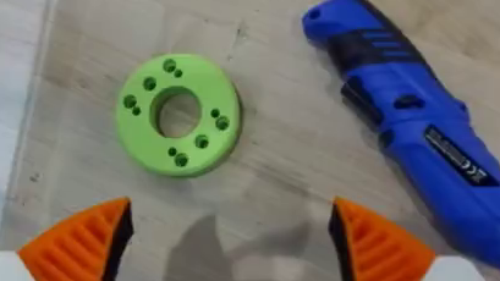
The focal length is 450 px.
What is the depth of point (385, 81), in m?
0.28
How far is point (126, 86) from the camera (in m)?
0.32
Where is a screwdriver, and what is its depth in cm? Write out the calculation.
Pixel: (418, 117)
Endpoints: (402, 170), (470, 121)
Apparent size = √((470 - 402)² + (170 - 121)²) = 84 px
Actual size ≈ 4.8 cm
Distance = focal length · actual size / apparent size = 450 · 4.8 / 84 = 25.7 cm
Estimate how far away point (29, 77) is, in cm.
35.5
